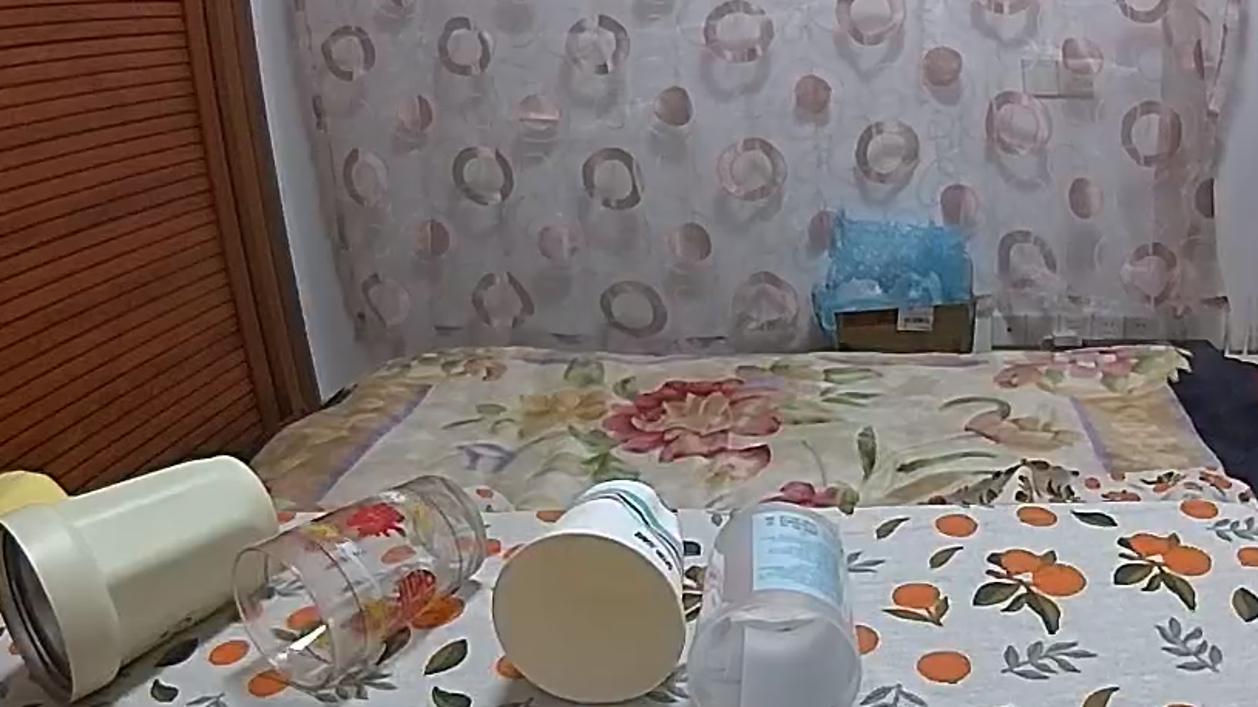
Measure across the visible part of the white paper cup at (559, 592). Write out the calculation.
Actual size ≈ 7.0 cm
Opposite edges: (492, 594), (680, 590)
Size in the image = √((680 − 492)² + (594 − 590)²) = 188 px
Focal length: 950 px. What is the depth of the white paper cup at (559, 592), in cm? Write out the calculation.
Depth = focal length × actual size / size in the image = 950 × 7.0 / 188 = 35.4 cm
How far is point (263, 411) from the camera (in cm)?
148.4
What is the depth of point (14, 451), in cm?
95.7
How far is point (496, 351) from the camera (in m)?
1.699
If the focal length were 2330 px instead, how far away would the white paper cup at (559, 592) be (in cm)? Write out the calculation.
Depth = focal length × actual size / size in the image = 2330 × 7.0 / 188 = 86.8 cm
